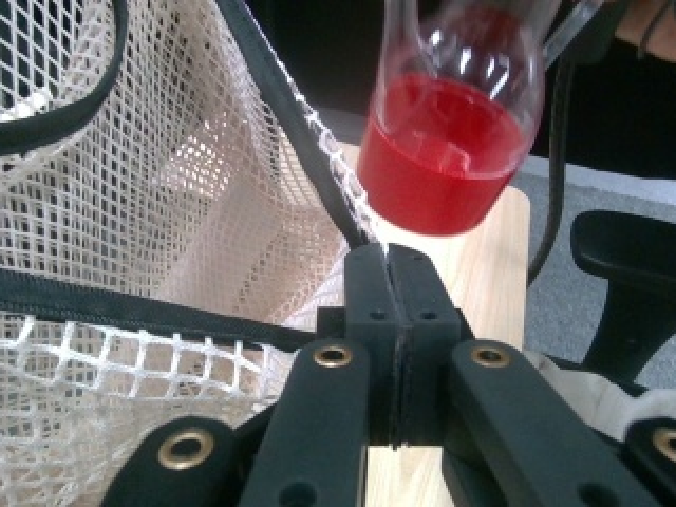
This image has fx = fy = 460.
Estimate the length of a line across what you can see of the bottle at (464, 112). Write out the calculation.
Actual size ≈ 6.3 cm
Endpoints: (374, 96), (536, 125)
Size in the image = √((536 - 374)² + (125 - 96)²) = 165 px
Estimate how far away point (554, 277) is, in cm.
128.1
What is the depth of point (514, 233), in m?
0.467
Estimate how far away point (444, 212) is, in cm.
18.4
